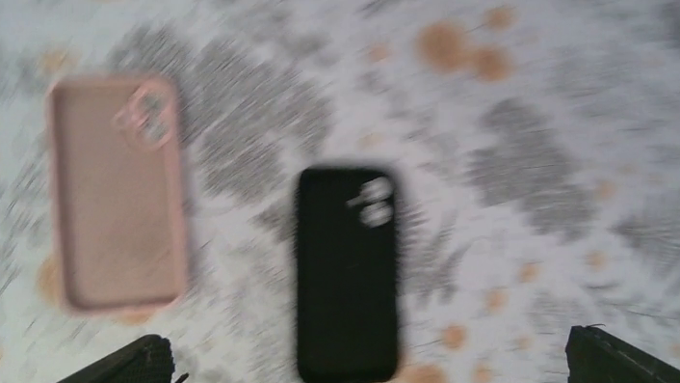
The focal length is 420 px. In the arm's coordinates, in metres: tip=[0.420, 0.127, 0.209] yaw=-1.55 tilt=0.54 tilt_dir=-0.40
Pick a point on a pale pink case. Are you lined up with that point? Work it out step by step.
Pale pink case: at (120, 252)
Going straight down, the gripper lands at: (310, 270)
Error right in the image ≈ -0.124 m
Error up in the image ≈ 0.016 m
Image right, in the arm's axes = (cos(yaw), sin(yaw)) = (cos(-1.55), sin(-1.55)) = (0.021, -1.000)
Image up, in the arm's axes = (-sin(yaw), cos(yaw)) = (1.000, 0.021)
Move = error right × image right + error up × image up = -0.124 × (0.021, -1.000) + 0.016 × (1.000, 0.021) = (0.013, 0.124) m
New position = tip + move = (0.420, 0.127) + (0.013, 0.124) = (0.433, 0.251) m
Distance to move = √(0.013² + 0.124²) = 0.125 m
Lined up (within 0.02 m)? 0.125 ≥ 0.02, so no
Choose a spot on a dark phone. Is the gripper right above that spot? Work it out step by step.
Dark phone: at (347, 199)
Going straight down, the gripper lands at: (310, 270)
Error right in the image ≈ 0.027 m
Error up in the image ≈ 0.050 m
Image right, in the arm's axes = (cos(yaw), sin(yaw)) = (cos(-1.55), sin(-1.55)) = (0.021, -1.000)
Image up, in the arm's axes = (-sin(yaw), cos(yaw)) = (1.000, 0.021)
Move = error right × image right + error up × image up = 0.027 × (0.021, -1.000) + 0.050 × (1.000, 0.021) = (0.051, -0.026) m
New position = tip + move = (0.420, 0.127) + (0.051, -0.026) = (0.471, 0.101) m
Distance to move = √(0.051² + (-0.026)²) = 0.057 m
Lined up (within 0.02 m)? 0.057 ≥ 0.02, so no
